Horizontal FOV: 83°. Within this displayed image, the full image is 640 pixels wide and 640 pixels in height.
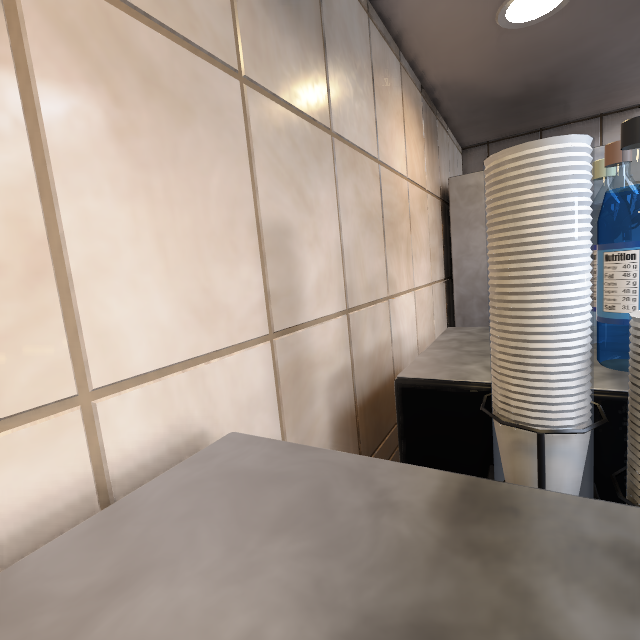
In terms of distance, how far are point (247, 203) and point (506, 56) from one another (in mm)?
1114

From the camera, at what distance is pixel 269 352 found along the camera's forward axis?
1.516 ft

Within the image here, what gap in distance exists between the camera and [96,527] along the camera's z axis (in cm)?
22.1

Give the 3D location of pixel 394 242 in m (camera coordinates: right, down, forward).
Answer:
(0.189, -0.196, 0.907)

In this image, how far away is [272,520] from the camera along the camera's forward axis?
0.21m

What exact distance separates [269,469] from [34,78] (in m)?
0.32

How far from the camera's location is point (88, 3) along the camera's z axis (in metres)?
0.28

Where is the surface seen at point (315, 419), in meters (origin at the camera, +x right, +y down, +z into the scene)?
(-0.007, 0.155, 0.558)

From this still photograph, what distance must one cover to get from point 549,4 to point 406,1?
362 millimetres

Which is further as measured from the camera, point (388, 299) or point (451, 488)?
point (388, 299)

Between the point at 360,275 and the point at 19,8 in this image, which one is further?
the point at 360,275

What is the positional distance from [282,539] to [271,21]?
59.3 cm

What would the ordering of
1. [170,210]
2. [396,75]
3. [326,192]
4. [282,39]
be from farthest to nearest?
[396,75]
[326,192]
[282,39]
[170,210]

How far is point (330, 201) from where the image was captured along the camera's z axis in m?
0.61

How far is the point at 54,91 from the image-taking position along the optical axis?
0.839 feet

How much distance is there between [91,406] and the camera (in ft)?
0.91

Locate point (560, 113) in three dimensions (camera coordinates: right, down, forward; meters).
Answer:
(1.048, -0.900, 1.562)

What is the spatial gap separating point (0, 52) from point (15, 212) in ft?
0.33

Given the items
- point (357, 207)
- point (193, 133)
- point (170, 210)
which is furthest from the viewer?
point (357, 207)

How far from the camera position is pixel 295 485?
0.24 metres

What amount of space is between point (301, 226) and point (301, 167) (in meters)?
0.09

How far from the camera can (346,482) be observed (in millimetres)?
243
